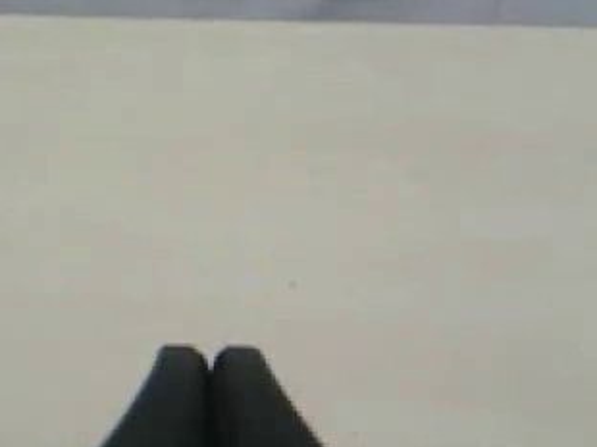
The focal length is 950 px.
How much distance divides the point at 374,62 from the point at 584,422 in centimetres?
32.5

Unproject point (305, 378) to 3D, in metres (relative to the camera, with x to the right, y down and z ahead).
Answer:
(0.002, 0.064, 0.398)

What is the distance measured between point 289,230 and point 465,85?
20.0 cm

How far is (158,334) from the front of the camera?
414 mm

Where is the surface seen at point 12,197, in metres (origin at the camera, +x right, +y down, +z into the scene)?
(-0.154, -0.014, 0.498)

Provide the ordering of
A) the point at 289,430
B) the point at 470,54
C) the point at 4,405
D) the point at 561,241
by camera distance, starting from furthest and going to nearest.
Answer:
the point at 470,54 > the point at 561,241 > the point at 4,405 > the point at 289,430

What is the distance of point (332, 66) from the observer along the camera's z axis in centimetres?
64.2

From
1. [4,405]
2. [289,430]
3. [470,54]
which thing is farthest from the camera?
[470,54]

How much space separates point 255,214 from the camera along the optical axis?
49.3 centimetres

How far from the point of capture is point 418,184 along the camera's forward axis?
52.4cm

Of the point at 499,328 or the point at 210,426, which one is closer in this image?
the point at 210,426

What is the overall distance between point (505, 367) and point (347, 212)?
12.4cm

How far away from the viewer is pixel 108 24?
27.44 inches

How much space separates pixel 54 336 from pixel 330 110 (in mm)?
251

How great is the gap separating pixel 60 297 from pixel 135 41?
0.959 feet

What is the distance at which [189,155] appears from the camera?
54.2cm

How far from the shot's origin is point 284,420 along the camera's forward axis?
0.316 feet

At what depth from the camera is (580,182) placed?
0.532 m

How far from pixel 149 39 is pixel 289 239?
0.264 metres

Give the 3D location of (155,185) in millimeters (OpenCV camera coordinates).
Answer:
(-78, -20, 512)

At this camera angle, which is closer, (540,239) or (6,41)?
(540,239)

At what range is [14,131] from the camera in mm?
557

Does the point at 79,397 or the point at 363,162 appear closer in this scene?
the point at 79,397
